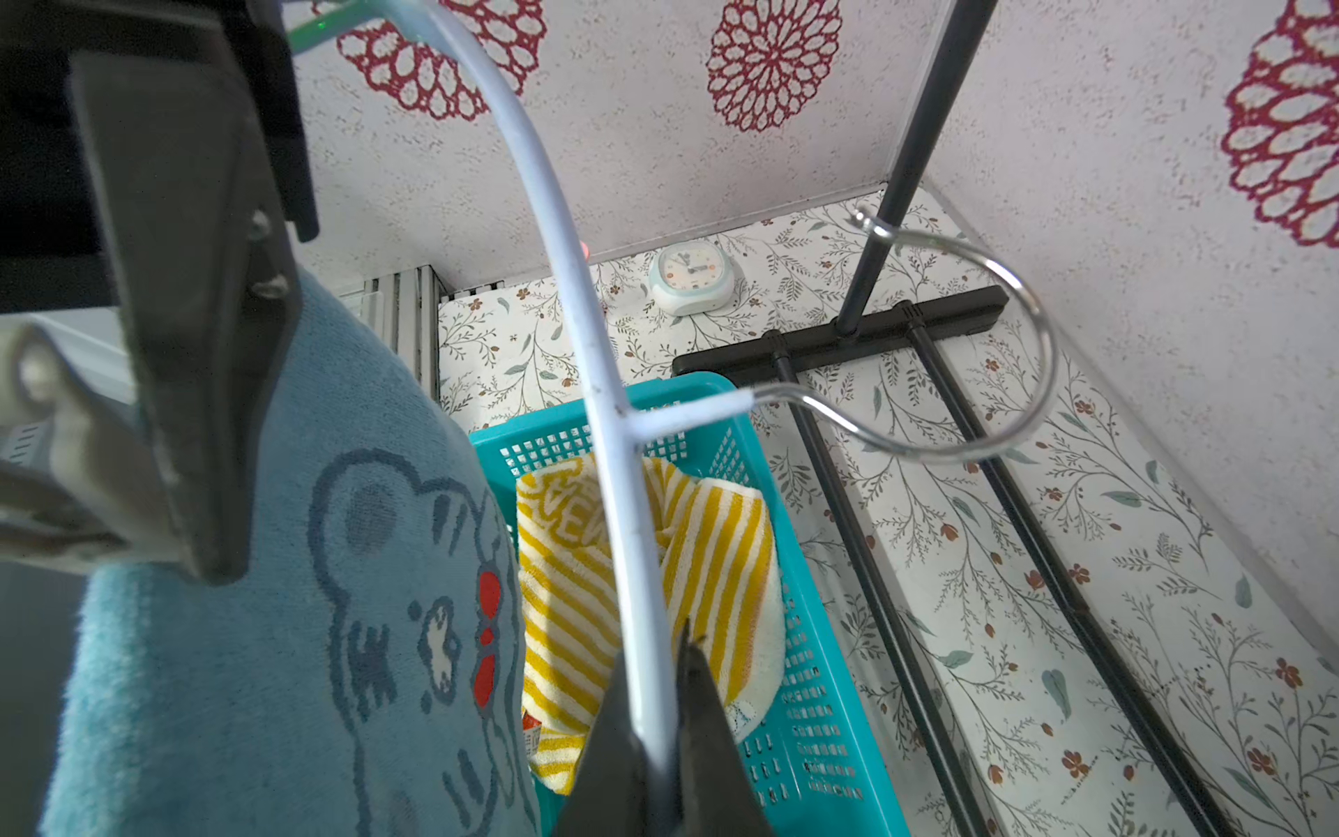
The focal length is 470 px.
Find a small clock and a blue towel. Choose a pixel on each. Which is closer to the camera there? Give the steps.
Small clock: at (690, 277), depth ~ 58.8 cm
Blue towel: at (309, 699), depth ~ 9.8 cm
Compare the depths: 9.8 < 58.8
Closer to the camera: blue towel
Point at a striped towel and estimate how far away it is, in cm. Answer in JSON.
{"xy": [713, 527], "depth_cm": 34.5}
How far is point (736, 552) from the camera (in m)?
0.34
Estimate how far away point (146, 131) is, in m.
0.07
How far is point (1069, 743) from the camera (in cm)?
36.3
